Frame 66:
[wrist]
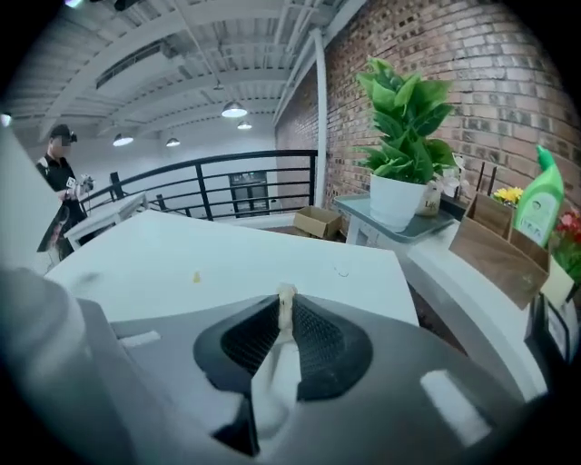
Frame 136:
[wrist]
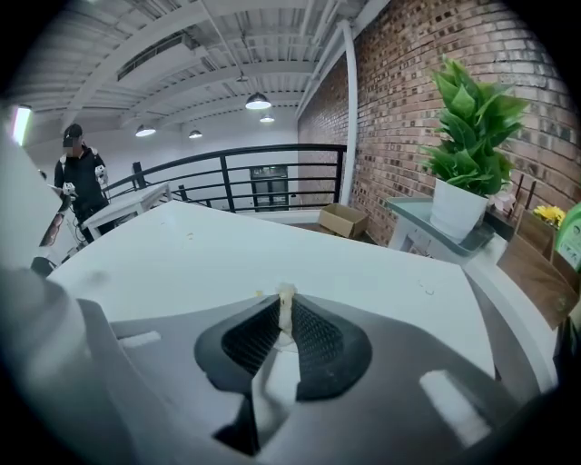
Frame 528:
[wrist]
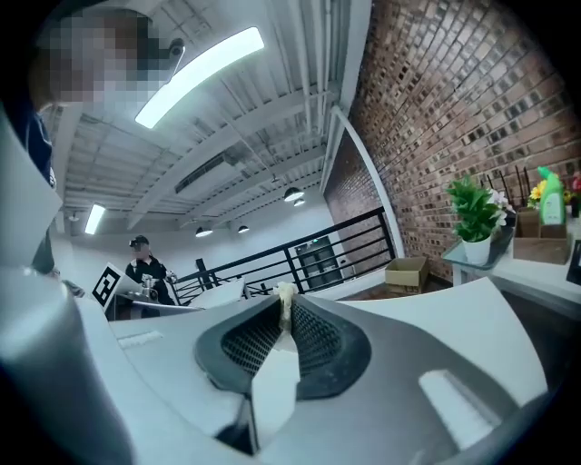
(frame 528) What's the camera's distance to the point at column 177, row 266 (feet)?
about 11.0 feet
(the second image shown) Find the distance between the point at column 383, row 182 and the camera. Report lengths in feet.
about 3.3 feet
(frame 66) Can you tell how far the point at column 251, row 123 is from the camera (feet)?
about 15.3 feet
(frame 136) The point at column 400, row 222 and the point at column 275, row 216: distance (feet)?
about 4.9 feet
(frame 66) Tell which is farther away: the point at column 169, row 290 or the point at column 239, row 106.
the point at column 239, row 106
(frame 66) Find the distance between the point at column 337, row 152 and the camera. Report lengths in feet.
about 4.3 feet
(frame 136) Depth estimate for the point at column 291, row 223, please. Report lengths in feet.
about 5.7 feet
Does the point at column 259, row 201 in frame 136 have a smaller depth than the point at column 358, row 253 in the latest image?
no
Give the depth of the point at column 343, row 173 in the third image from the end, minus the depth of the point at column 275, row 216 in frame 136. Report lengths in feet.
-1.5 feet
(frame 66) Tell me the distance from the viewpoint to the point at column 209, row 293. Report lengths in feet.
about 0.4 feet
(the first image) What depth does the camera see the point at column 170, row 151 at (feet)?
about 13.7 feet
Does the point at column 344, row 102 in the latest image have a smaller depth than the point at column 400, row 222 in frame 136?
no
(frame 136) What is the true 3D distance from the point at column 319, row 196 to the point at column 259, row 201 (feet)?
about 13.9 feet
